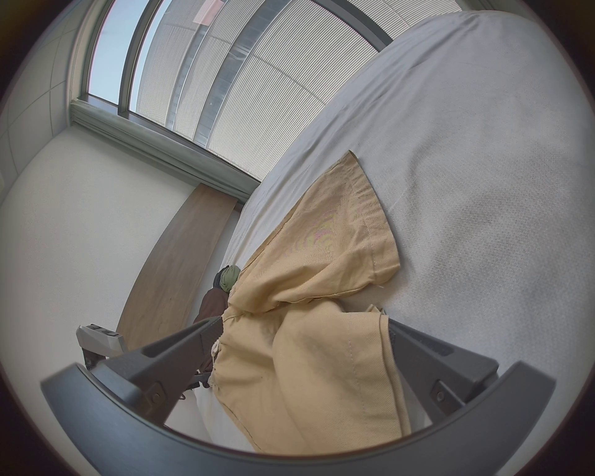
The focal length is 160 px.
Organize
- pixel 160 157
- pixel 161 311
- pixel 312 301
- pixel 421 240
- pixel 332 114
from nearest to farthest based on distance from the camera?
pixel 421 240
pixel 312 301
pixel 332 114
pixel 161 311
pixel 160 157

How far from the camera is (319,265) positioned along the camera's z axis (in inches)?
6.24

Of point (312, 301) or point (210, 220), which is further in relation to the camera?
point (210, 220)

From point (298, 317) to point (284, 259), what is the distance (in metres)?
0.073

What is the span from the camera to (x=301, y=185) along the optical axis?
1.320 ft

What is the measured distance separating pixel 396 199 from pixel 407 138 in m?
0.098

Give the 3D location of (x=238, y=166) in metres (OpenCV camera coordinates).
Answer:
(-0.507, -0.628, 1.288)

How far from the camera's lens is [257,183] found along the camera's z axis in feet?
4.331

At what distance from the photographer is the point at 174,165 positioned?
110.5 cm

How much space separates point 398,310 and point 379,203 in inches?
4.21

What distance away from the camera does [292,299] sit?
16.3 cm

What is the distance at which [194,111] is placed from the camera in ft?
3.054

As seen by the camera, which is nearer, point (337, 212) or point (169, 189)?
point (337, 212)

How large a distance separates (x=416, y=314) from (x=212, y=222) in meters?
1.354

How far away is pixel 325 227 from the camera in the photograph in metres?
0.198

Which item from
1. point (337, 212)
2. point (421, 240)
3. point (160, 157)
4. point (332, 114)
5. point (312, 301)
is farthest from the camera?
point (160, 157)

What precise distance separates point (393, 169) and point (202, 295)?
1153 mm

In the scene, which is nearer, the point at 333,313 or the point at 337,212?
the point at 333,313

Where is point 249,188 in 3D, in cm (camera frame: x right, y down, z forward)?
(-41.0, -43.4, 133.3)

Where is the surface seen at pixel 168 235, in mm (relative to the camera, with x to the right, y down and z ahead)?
(-908, -18, 949)

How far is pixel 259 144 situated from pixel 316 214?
1.212 m

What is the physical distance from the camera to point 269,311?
208mm

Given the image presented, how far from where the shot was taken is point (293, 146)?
879 millimetres
